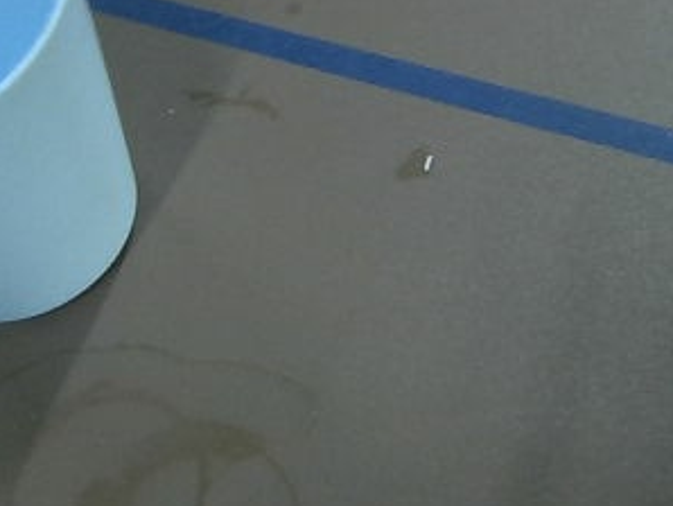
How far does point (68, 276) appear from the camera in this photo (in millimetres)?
249

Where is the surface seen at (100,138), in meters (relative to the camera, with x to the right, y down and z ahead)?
(-0.051, -0.025, 0.232)

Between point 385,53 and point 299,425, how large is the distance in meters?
0.106

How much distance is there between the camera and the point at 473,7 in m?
0.288

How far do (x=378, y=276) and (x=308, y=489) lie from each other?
5.2cm

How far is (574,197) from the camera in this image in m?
0.256

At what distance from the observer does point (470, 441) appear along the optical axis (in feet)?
0.761

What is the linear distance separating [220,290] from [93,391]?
0.119ft

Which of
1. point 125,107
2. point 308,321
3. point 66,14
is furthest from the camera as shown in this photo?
point 125,107

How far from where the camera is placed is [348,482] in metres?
0.232

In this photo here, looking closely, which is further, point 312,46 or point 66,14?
point 312,46

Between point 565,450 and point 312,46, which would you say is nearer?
point 565,450

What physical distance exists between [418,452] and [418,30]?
118 millimetres

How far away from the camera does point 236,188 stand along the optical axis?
27.1 centimetres

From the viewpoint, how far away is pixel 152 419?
24.5 cm

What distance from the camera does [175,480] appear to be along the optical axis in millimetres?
238

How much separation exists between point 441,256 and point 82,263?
0.084 meters

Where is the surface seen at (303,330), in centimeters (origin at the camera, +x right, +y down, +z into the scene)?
(-0.7, 1.8, 25.0)

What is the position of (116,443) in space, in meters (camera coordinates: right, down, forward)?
(-0.049, 0.042, 0.244)

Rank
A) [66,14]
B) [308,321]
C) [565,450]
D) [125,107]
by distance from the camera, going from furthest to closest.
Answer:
[125,107] → [308,321] → [565,450] → [66,14]

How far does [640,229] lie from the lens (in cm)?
24.9

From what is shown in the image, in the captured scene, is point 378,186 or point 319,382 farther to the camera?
point 378,186
